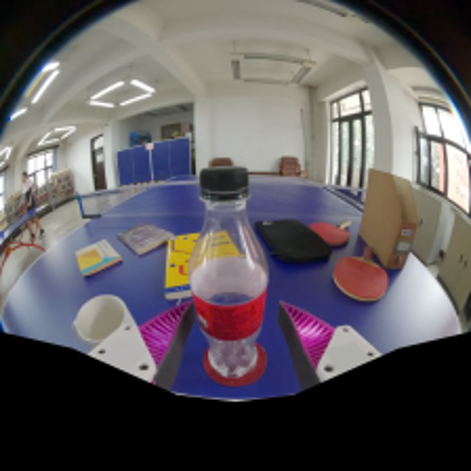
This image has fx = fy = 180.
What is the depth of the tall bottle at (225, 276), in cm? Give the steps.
True size ≈ 5.5 cm
Edges: (190, 276), (268, 276)
Size in pixels = 268 - 190 = 78 px
Depth = focal length * true size / size in pixels = 180 * 5.5 / 78 = 12.7 cm
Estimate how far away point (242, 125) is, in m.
5.22
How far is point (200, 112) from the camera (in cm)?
474.6
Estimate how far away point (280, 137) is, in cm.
532.4
